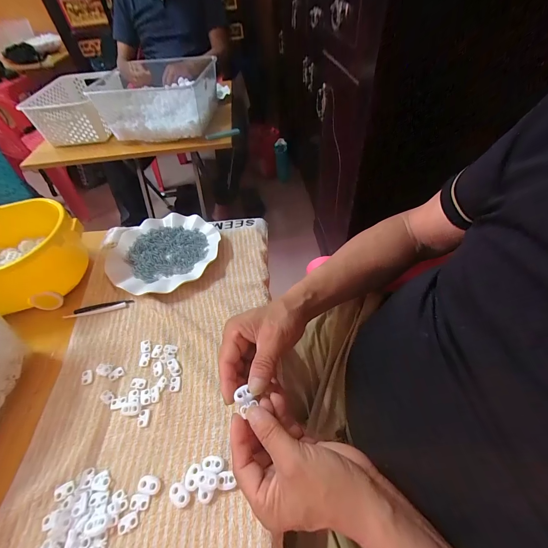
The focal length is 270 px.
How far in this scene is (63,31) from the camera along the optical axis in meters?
1.331

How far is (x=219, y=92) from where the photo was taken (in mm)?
1015

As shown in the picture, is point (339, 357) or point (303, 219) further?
point (303, 219)

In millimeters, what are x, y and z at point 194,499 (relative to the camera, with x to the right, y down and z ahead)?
(-78, 222, 270)

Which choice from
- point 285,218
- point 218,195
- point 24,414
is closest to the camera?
point 24,414

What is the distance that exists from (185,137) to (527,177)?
0.779 meters

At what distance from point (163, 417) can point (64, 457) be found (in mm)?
106

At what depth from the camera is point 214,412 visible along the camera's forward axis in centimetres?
32.0

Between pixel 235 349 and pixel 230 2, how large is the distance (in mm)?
1711

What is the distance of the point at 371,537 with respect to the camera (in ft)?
0.631

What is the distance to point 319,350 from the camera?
1.339ft

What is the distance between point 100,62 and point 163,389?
1.752m

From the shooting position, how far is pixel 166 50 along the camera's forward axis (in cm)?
122.2

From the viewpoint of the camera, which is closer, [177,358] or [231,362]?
[231,362]

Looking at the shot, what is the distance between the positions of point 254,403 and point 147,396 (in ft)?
0.499

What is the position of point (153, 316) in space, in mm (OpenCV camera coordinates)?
(-180, 63, 409)

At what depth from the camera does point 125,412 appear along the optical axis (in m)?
0.321

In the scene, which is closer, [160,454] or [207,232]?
[160,454]

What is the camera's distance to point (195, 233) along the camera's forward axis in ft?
1.641

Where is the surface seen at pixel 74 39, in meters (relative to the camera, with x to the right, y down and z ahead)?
(-0.991, -1.168, 1.366)

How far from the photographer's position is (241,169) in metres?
1.480

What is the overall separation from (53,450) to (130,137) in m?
0.779

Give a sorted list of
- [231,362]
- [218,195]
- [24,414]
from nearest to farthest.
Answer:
[231,362] → [24,414] → [218,195]
